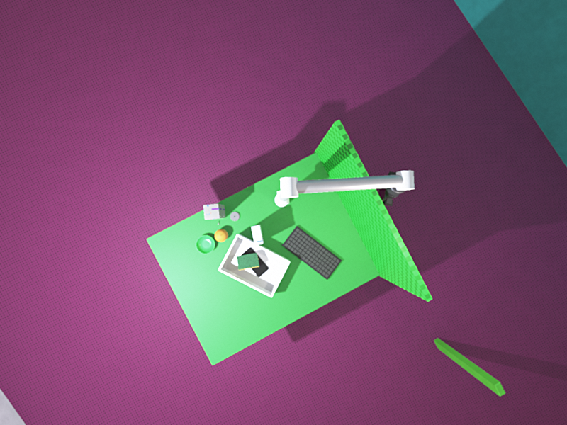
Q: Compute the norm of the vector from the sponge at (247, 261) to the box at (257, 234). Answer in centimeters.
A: I get 18 centimeters.
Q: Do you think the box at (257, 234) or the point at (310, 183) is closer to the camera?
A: The point at (310, 183) is closer.
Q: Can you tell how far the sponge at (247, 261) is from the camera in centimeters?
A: Somewhere near 152 centimeters.
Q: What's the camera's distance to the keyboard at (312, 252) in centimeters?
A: Roughly 158 centimeters from the viewpoint.
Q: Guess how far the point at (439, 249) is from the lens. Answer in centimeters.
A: Maybe 256 centimeters.
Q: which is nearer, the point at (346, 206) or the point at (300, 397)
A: Looks like the point at (346, 206).
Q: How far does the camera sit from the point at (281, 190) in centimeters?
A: Somewhere near 94 centimeters.
